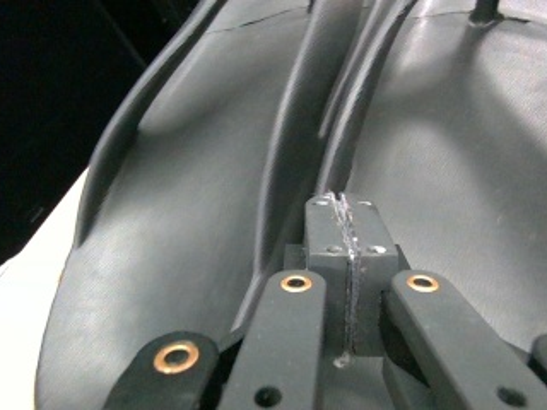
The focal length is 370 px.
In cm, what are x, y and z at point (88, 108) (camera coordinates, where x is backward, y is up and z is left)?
(-115.4, 28.8, 54.7)

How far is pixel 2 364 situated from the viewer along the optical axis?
1.252 ft

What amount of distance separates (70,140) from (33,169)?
0.13 m

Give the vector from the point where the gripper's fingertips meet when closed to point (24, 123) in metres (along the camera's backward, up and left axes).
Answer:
(-0.915, 0.219, 0.664)

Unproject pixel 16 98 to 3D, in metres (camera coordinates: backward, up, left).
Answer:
(-0.994, 0.270, 0.645)

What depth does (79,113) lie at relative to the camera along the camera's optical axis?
113.9cm

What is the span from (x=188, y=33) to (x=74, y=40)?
1082 mm

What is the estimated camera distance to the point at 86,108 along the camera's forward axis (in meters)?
1.15

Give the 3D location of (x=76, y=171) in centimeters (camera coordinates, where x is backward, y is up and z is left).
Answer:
(-117.9, 10.1, 59.3)

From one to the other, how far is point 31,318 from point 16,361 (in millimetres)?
41

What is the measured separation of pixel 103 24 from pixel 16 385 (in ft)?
3.50

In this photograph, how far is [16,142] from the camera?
1019 millimetres

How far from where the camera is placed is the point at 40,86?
3.391ft

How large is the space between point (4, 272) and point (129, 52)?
96.5 centimetres

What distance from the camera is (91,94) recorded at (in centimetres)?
115.3

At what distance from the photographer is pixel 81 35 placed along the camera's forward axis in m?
1.09

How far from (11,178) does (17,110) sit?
0.584 feet

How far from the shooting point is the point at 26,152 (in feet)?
3.43

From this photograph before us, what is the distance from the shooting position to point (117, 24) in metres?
1.18
